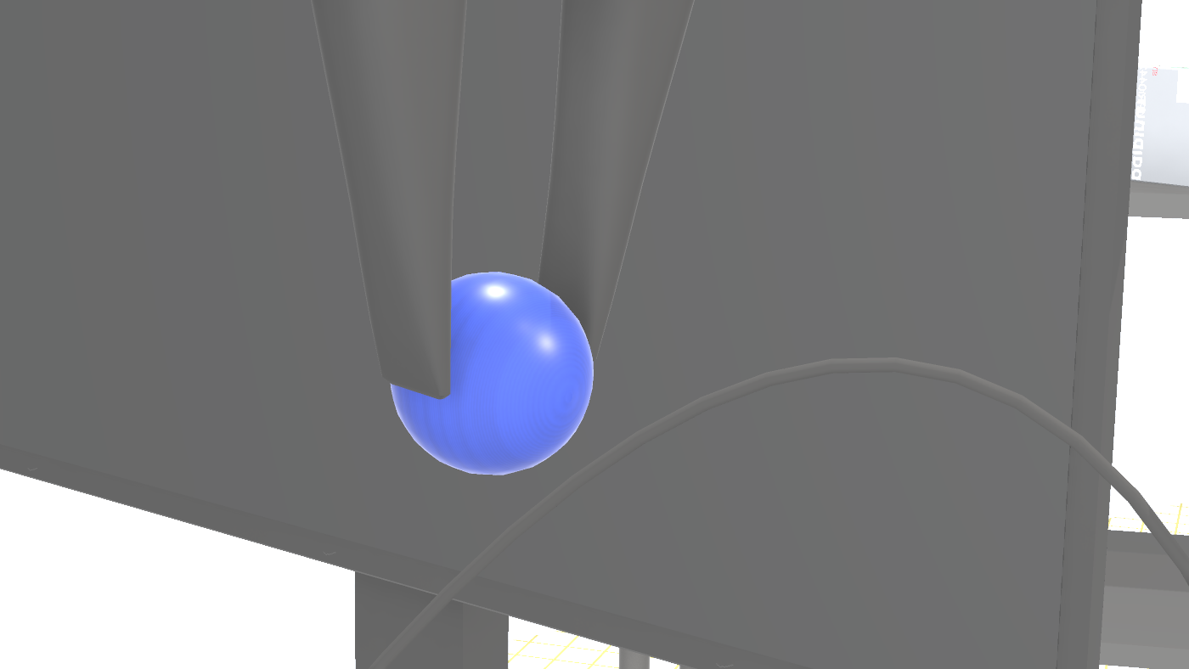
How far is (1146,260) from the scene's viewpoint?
11.808 ft

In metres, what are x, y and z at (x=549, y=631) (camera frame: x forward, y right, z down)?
(3.038, -0.065, 0.430)

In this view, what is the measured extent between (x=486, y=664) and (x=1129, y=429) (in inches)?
119.84

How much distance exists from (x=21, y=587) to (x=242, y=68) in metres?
1.95

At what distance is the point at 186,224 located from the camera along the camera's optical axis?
80.2cm

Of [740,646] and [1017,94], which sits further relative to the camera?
[740,646]

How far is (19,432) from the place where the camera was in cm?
89.1

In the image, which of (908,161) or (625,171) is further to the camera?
(908,161)

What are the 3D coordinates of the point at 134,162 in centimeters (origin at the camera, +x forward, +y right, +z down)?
(81.7, -17.9, -6.7)

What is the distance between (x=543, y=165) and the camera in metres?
0.69

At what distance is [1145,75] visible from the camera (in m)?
1.29

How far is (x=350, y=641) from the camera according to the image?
285.6 centimetres

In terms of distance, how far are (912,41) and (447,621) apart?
28.8 cm

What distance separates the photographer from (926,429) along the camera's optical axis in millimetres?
607

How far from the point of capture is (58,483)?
0.88m

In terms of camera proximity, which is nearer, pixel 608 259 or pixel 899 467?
pixel 608 259

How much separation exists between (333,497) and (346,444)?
0.02 metres
